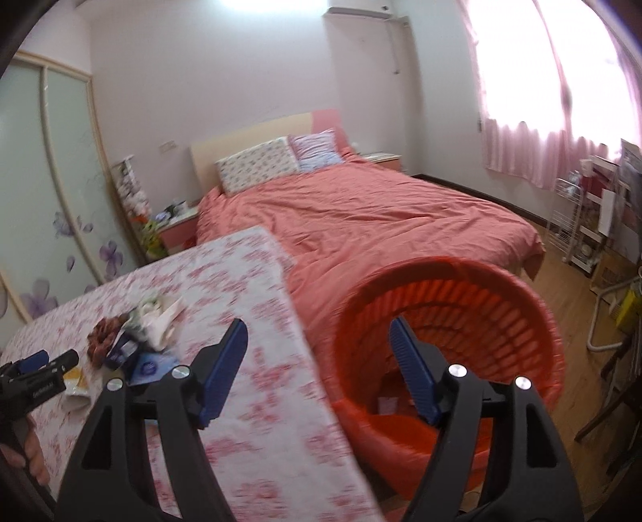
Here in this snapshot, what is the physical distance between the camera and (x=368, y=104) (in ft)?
7.583

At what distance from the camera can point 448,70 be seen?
5.870ft

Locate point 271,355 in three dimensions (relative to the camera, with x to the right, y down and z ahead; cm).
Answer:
(-4.9, 9.2, 23.1)

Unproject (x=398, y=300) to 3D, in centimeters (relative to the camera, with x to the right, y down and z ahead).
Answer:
(11.5, 5.6, 34.5)

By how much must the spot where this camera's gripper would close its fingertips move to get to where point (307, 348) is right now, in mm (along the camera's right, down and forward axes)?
(-14, 50, 108)

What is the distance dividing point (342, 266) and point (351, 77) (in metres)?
2.418

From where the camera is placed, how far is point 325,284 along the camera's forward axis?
71.7 cm

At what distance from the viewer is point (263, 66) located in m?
1.771

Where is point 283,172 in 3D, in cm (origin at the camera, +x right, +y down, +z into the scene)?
(-30.8, -76.8, 201.3)

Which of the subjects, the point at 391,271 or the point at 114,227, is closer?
the point at 391,271

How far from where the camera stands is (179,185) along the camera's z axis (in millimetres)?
2004

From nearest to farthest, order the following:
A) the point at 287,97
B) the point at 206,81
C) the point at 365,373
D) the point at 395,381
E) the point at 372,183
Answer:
1. the point at 365,373
2. the point at 395,381
3. the point at 372,183
4. the point at 206,81
5. the point at 287,97

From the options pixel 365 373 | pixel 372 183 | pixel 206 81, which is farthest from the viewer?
pixel 206 81

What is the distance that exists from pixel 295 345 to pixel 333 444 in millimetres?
111

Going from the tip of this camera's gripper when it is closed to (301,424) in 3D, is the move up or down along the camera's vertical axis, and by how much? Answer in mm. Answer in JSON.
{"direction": "down", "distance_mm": 92}

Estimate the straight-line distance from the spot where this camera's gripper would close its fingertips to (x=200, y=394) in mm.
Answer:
75

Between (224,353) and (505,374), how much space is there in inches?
14.21

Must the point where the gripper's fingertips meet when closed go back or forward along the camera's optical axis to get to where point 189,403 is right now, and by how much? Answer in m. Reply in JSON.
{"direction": "back", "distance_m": 0.069}

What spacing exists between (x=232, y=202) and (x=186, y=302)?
1540 millimetres

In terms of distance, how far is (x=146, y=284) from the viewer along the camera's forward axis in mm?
400

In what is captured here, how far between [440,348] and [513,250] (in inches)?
26.74

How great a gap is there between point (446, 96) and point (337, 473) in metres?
3.084

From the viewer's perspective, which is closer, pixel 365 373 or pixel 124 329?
pixel 124 329

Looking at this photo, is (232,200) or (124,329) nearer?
(124,329)

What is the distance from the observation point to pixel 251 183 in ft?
6.358

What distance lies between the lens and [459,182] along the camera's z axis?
2426 mm

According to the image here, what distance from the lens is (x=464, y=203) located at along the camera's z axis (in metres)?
1.038
